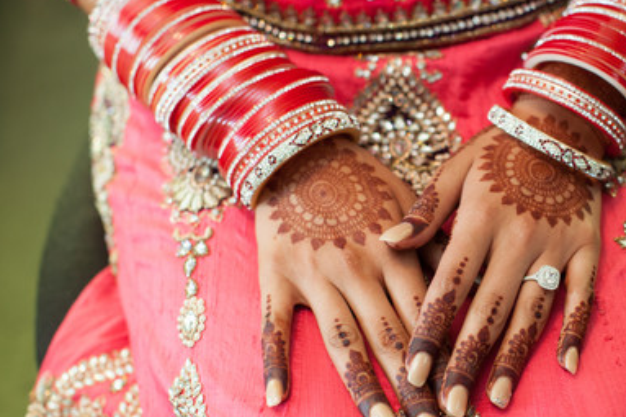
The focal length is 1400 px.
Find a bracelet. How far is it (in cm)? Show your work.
Location: (549, 146)
Opposite edges: (489, 113), (610, 179)
Span in pixels = sqrt((610 - 489)**2 + (179 - 113)**2) = 138 px
Physical span ~ 7.3 cm
Distance from the camera = focal length * physical span / span in pixels = 1400 * 7.3 / 138 = 74.1 cm
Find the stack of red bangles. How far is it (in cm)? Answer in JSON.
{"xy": [210, 72], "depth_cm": 74.4}
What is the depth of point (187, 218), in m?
0.759
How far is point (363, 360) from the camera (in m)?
0.694
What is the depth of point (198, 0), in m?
0.765
